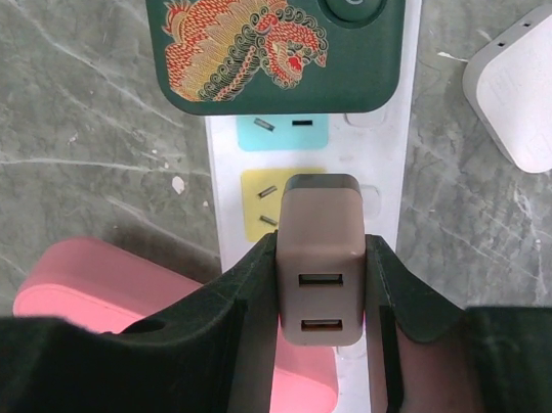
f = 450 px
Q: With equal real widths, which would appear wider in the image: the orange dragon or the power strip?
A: the orange dragon
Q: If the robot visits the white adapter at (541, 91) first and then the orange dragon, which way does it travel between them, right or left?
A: left
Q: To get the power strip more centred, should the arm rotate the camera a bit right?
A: yes
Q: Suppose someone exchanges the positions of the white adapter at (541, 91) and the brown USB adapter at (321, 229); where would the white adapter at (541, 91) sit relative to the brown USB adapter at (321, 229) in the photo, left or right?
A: left
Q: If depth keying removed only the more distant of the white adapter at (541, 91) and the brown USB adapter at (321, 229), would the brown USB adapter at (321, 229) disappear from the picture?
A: no
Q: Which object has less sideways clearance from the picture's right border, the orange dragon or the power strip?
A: the power strip
